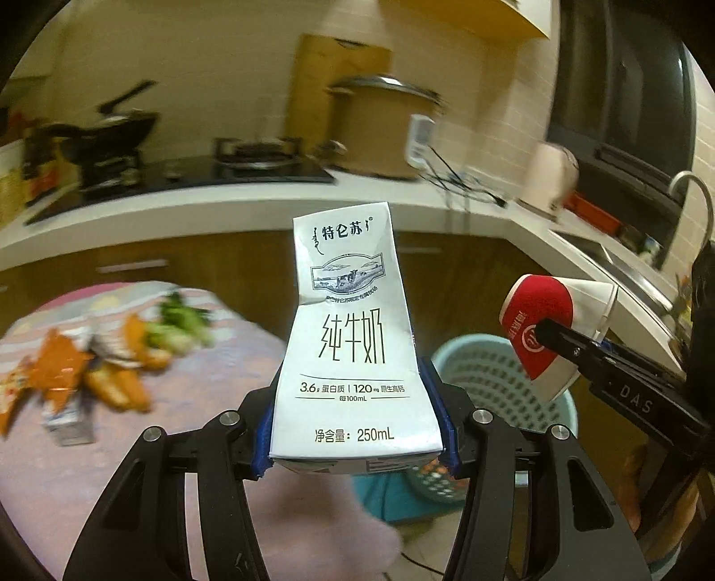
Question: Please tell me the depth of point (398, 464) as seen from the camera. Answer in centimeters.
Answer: It's roughly 8.0 centimeters from the lens.

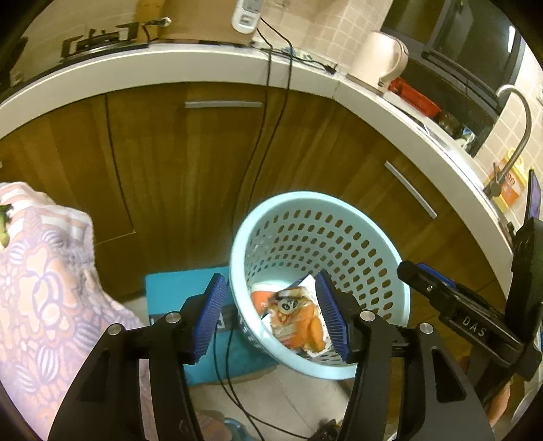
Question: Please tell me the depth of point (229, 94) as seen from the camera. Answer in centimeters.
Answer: It's roughly 30.1 centimeters from the lens.

